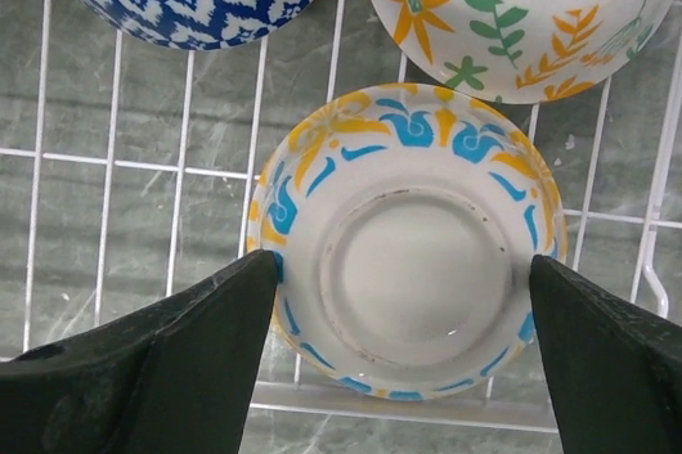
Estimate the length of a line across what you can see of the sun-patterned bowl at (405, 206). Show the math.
Actual size: about 10.2 cm
Opposite edges: (344, 383), (462, 94)
Apparent size = sqrt((462 - 344)^2 + (383 - 94)^2) = 312 px
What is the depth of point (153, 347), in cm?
8.1
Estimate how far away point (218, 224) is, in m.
0.23
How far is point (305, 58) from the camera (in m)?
0.23
